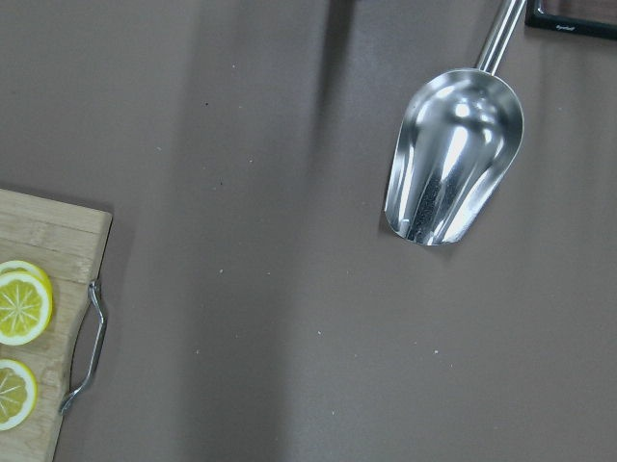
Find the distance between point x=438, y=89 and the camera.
Around 376 millimetres.
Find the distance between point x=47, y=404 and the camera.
Around 378 millimetres.
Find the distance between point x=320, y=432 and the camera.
Around 388 millimetres.
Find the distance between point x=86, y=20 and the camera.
Around 425 millimetres.
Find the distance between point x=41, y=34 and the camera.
Around 424 millimetres.
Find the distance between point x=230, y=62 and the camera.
Around 418 millimetres.
